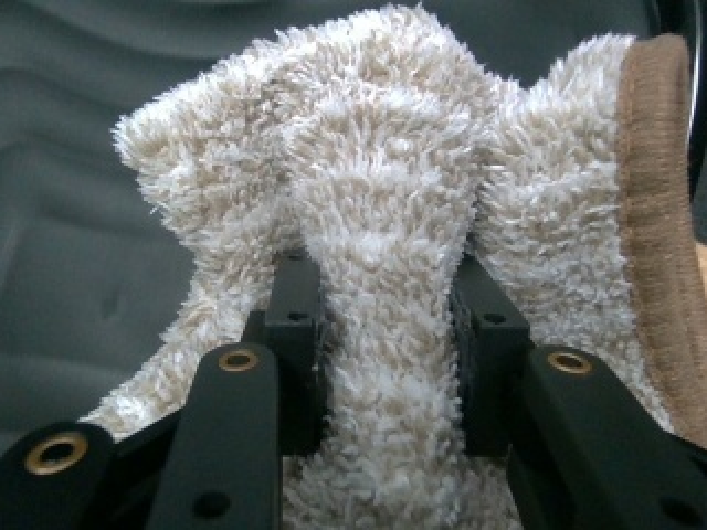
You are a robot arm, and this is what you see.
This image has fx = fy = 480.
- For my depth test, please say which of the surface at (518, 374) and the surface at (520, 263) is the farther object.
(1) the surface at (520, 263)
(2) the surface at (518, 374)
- (1) the surface at (520, 263)
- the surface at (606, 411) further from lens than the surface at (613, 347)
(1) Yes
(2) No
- (2) No
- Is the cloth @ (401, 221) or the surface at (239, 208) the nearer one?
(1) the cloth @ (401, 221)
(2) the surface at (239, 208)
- (1) the cloth @ (401, 221)
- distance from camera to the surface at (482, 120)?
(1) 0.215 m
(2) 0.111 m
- (2) 0.111 m
